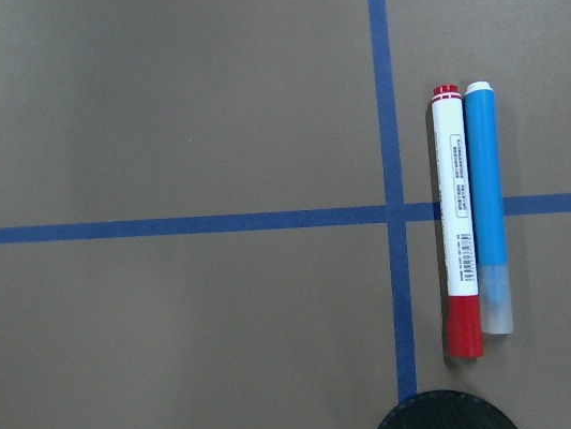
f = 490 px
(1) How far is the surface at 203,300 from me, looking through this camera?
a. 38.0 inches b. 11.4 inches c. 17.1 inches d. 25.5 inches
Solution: b
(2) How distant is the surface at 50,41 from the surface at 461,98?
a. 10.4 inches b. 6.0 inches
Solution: a
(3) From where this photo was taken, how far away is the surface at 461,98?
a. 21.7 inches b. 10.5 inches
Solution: b
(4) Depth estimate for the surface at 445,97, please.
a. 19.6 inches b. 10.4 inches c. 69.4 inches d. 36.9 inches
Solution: b
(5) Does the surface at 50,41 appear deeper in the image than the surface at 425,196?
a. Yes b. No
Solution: a
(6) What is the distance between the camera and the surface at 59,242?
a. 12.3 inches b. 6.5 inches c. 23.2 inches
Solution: a
